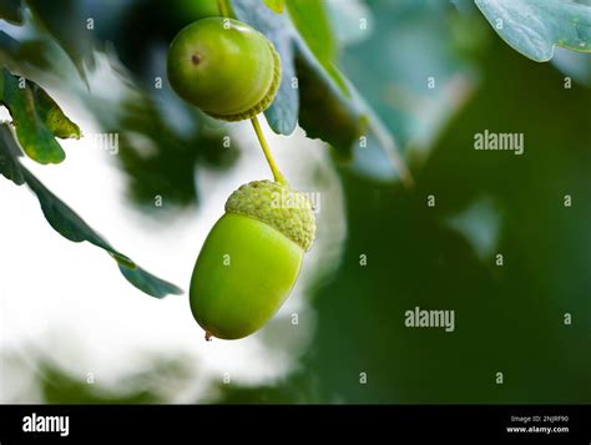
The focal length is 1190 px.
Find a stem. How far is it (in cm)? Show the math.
Position in the image: (267, 152)
Endpoints: (253, 117), (282, 183)
Span in pixels = √((282 − 253)² + (183 − 117)²) = 72 px
Physical span ≈ 1.3 cm
Depth = focal length × physical span / span in pixels = 1190 × 1.3 / 72 = 21.5 cm
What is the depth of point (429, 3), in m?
0.236
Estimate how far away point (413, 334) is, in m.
0.239
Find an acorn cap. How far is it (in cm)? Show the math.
Position in the image: (276, 210)
Endpoints: (237, 190), (314, 228)
Span in pixels = √((314 − 237)² + (228 − 190)²) = 86 px
Physical span ≈ 1.5 cm
Depth = focal length × physical span / span in pixels = 1190 × 1.5 / 86 = 20.8 cm
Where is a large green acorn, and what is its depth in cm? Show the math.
Position in the image: (251, 259)
Endpoints: (208, 338), (288, 187)
Span in pixels = √((288 − 208)² + (338 − 187)²) = 171 px
Physical span ≈ 2.9 cm
Depth = focal length × physical span / span in pixels = 1190 × 2.9 / 171 = 20.2 cm
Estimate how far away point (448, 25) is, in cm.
23.7
